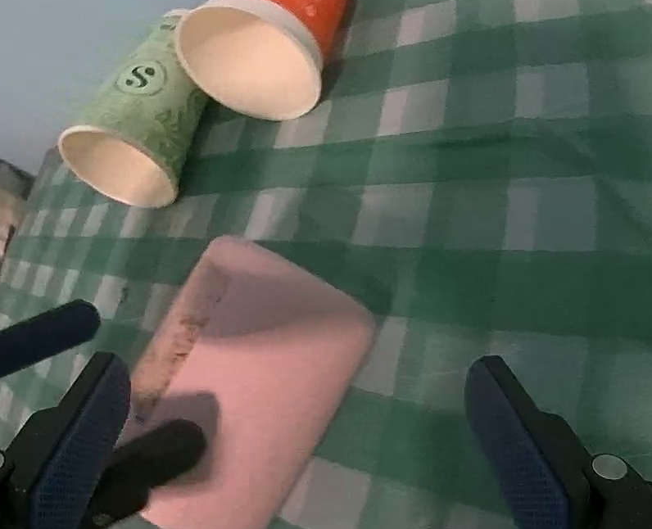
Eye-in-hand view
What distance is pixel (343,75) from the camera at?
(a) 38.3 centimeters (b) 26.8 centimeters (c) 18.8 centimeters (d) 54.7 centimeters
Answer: (b) 26.8 centimeters
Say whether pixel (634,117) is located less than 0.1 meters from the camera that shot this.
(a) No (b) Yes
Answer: (a) No
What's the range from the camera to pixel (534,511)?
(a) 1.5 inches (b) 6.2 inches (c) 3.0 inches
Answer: (c) 3.0 inches
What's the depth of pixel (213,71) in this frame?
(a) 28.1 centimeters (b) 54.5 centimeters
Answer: (a) 28.1 centimeters
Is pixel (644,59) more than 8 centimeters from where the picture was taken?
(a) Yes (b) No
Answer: (a) Yes
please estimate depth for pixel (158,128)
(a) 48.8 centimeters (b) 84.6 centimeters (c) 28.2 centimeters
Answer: (c) 28.2 centimeters
